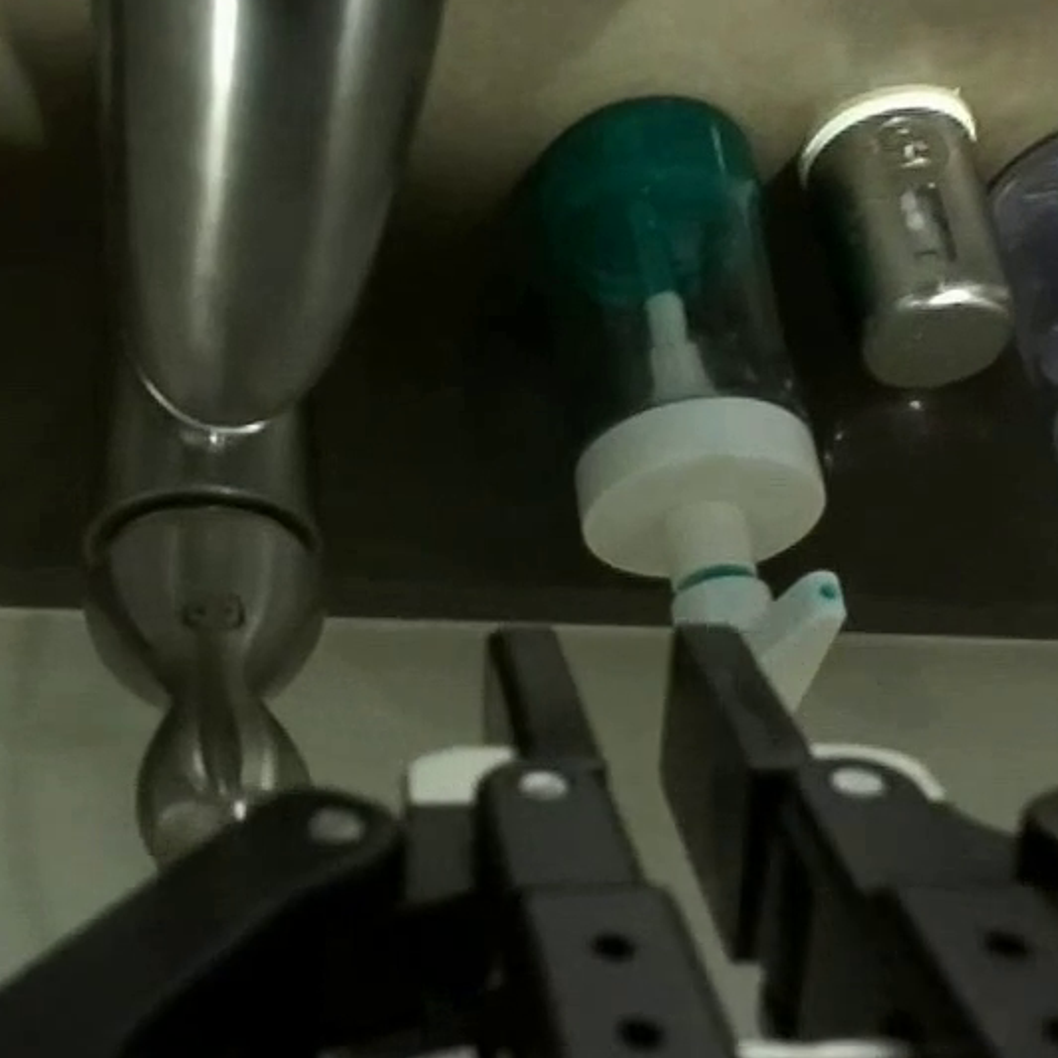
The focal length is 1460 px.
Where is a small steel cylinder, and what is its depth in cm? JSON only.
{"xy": [914, 249], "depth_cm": 36.7}
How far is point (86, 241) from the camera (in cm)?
42.6
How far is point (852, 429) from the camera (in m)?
0.421
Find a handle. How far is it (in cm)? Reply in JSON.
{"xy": [217, 703], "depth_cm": 26.8}
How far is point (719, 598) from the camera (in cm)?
33.2
